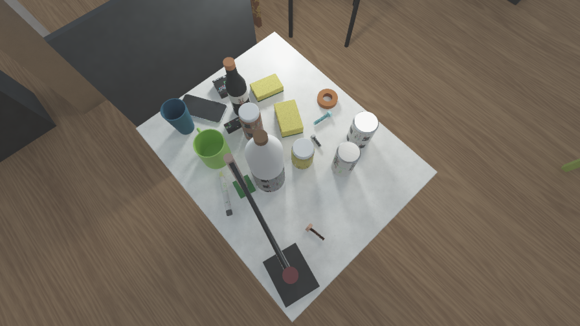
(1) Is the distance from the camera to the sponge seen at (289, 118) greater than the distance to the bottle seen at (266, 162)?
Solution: Yes
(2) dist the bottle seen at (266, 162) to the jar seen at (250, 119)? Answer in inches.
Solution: 8.2 inches
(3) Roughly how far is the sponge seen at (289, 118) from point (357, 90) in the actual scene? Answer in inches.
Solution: 40.6 inches
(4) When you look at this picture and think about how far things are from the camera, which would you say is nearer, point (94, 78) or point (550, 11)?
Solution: Point (94, 78)
